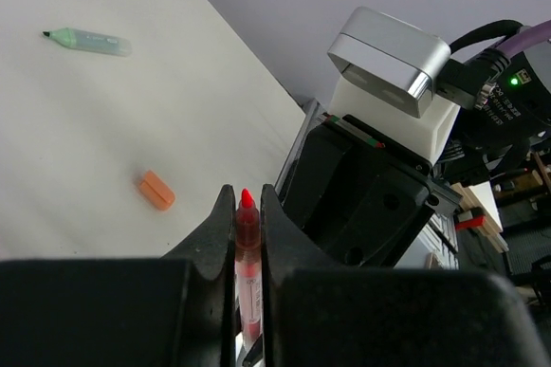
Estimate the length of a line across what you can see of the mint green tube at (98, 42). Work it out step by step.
True size ≈ 10.3 cm
Edge pixels: (42, 33), (130, 48)
Size in the image = √((130 - 42)² + (48 - 33)²) = 89 px
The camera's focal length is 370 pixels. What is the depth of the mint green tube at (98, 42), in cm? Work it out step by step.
Distance = focal length · true size / size in the image = 370 · 10.3 / 89 = 42.8 cm
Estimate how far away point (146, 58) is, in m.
0.498
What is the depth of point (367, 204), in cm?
17.4
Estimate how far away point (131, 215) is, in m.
0.383
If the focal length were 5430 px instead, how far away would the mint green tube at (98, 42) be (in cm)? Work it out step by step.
Distance = focal length · true size / size in the image = 5430 · 10.3 / 89 = 628.4 cm
